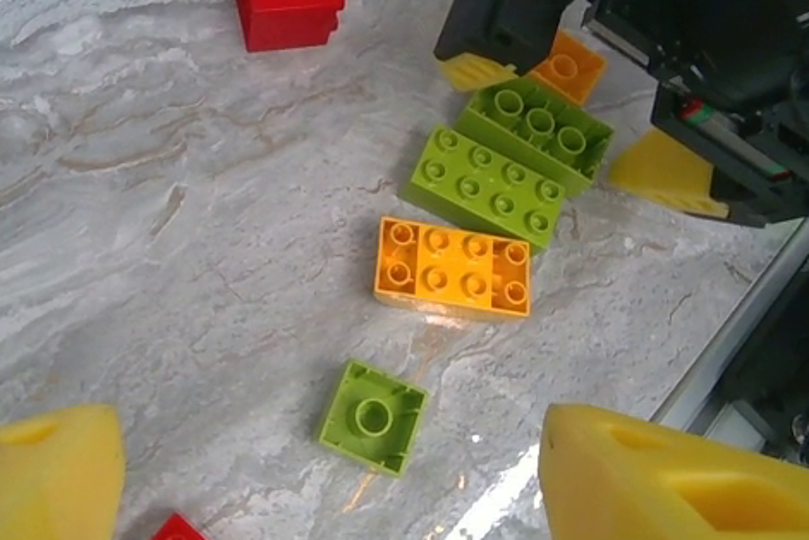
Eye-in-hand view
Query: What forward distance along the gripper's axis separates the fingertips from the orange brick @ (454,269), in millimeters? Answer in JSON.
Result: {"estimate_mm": 160}
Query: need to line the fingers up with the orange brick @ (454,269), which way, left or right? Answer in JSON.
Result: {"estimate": "right"}
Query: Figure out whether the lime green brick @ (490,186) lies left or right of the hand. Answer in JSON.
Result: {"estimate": "right"}
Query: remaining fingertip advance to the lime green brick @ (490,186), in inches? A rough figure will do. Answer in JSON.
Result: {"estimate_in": 7}
